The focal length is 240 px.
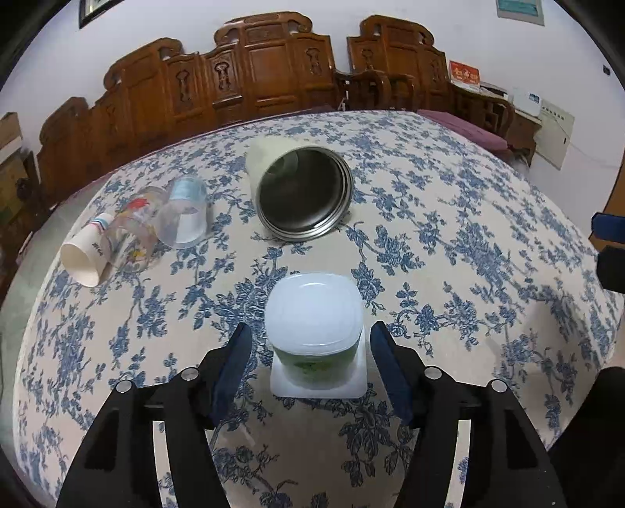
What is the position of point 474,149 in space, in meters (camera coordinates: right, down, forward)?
(0.377, -0.271, 0.418)

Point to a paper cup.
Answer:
(84, 254)

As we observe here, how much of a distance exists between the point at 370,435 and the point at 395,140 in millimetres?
487

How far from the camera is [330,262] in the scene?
0.211 meters

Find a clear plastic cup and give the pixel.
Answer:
(183, 217)

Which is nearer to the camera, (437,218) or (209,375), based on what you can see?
(209,375)

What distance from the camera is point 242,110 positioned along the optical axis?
103.1cm

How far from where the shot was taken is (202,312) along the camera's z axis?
182 millimetres

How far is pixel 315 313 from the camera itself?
10.9 centimetres

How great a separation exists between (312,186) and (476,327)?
0.664 ft

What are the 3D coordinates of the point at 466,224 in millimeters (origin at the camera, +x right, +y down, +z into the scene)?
(181, -48, 237)

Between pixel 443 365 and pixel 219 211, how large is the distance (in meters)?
0.287

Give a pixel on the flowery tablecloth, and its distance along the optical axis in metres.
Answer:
[449, 242], 0.220 metres

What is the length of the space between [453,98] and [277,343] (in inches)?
69.63

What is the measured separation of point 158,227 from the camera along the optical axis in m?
0.214

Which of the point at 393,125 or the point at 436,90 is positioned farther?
the point at 436,90

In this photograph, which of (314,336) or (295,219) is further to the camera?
(295,219)

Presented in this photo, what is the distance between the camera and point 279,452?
112mm

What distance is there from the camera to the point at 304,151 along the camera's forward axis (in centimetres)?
19.0

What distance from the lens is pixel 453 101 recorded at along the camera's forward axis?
1102mm
